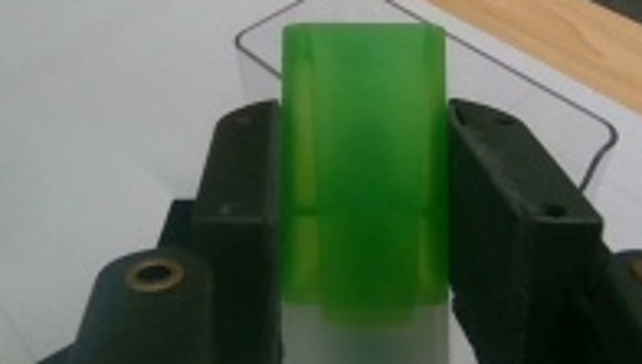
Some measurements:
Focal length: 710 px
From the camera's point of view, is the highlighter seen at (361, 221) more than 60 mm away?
Yes
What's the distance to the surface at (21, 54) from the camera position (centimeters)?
42.6
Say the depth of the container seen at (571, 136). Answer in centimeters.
23.7
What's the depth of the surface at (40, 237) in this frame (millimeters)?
335
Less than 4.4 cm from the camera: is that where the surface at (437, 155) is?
No
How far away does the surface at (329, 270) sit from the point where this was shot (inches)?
3.4
